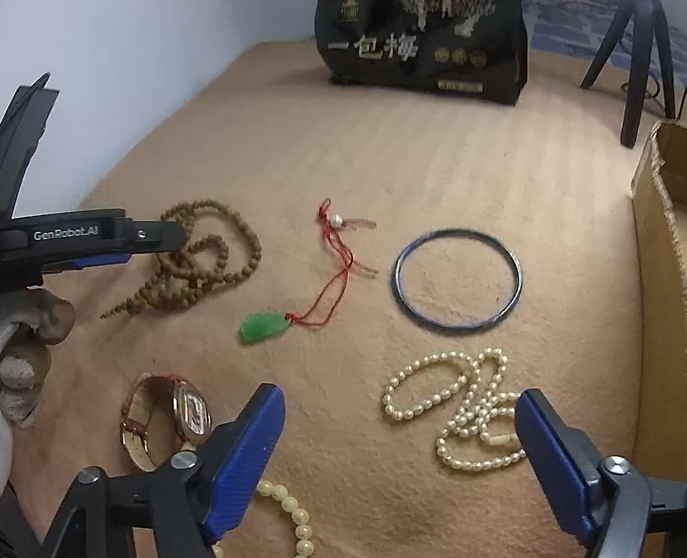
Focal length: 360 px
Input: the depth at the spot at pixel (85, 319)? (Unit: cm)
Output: ~25.2 cm
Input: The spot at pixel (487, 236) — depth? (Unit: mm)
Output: ~200 mm
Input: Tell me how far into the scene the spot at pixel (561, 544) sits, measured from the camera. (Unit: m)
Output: ~0.098 m
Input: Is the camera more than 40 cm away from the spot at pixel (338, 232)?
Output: nope
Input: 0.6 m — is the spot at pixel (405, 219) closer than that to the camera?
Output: yep
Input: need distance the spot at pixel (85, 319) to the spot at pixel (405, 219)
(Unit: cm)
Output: ~27.4 cm
